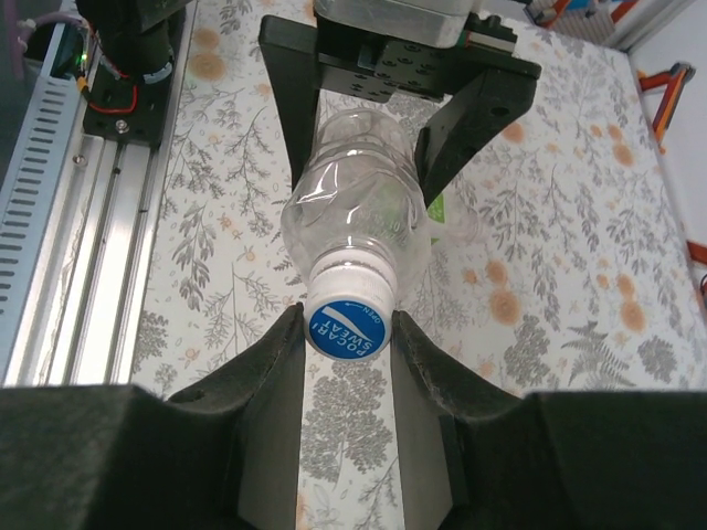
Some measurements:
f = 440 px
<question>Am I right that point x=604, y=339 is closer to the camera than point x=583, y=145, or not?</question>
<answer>yes</answer>
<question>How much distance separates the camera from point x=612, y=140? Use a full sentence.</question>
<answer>The z-distance from the camera to point x=612, y=140 is 66.9 cm.</answer>
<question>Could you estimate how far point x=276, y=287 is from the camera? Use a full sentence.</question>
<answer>Point x=276, y=287 is at a depth of 42.8 cm.</answer>
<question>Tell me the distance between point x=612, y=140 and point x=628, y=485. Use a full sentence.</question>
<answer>The distance separating point x=612, y=140 and point x=628, y=485 is roughly 77.1 cm.</answer>
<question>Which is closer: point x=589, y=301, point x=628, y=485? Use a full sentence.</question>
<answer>Weighing point x=589, y=301 against point x=628, y=485 for camera distance, the nearer is point x=628, y=485.</answer>
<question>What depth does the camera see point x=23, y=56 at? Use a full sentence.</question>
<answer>Point x=23, y=56 is at a depth of 42.8 cm.</answer>
